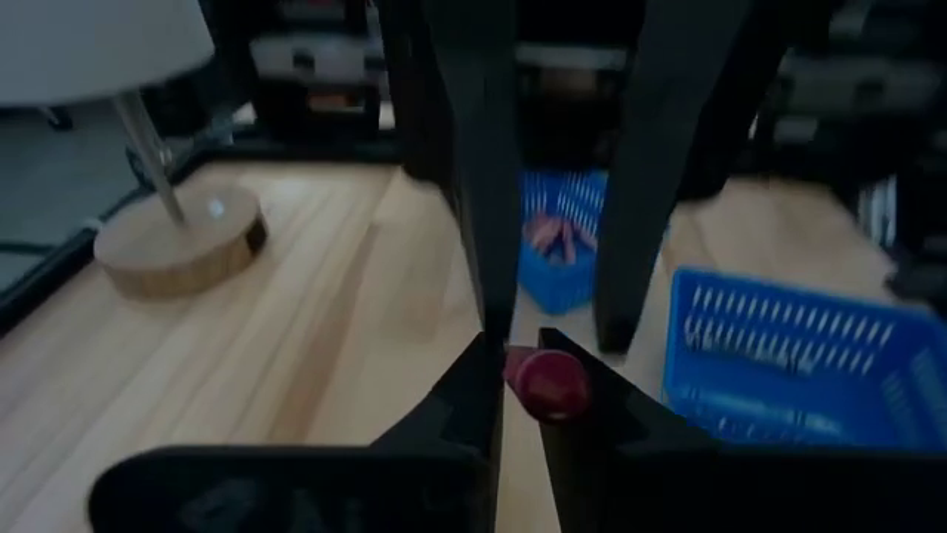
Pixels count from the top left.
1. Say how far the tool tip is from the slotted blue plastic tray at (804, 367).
0.306 metres
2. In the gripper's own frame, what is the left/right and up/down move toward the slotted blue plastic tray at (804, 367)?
right 0.212 metres, down 0.117 metres
